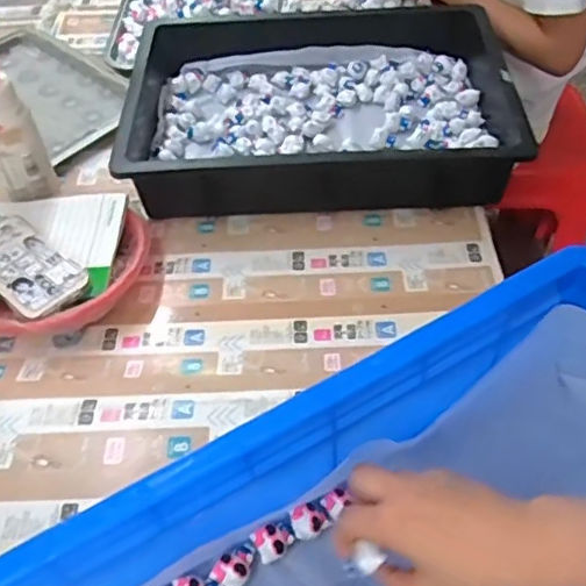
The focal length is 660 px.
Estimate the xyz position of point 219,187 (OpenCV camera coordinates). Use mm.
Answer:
(-80, -114, 715)

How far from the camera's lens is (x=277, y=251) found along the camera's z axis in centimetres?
72.4

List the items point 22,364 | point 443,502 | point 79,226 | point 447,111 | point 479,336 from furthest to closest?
1. point 447,111
2. point 79,226
3. point 22,364
4. point 479,336
5. point 443,502

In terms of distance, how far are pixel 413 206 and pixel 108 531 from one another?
494mm

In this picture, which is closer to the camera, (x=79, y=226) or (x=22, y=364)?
(x=22, y=364)

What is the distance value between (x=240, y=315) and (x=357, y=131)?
0.309m

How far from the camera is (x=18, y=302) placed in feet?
2.069

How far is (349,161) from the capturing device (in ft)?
2.223

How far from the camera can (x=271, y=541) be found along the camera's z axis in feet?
1.598

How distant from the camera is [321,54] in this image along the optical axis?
0.890m

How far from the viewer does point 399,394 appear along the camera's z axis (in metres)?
0.455

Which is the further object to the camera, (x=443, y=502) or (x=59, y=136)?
(x=59, y=136)

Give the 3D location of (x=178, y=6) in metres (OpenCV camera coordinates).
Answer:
(-0.171, -0.428, 0.983)

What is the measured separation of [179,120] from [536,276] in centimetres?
53.3

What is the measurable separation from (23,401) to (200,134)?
398 mm

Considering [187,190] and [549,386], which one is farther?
[187,190]

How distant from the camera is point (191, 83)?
88.8cm

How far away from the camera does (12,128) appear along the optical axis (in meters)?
0.684

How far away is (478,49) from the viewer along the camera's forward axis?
2.808 ft

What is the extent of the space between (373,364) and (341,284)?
0.263 m

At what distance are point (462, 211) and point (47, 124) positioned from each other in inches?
21.81

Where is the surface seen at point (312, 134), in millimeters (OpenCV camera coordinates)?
(24, -196, 811)

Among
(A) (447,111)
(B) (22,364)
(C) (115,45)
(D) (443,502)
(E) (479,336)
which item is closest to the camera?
(D) (443,502)
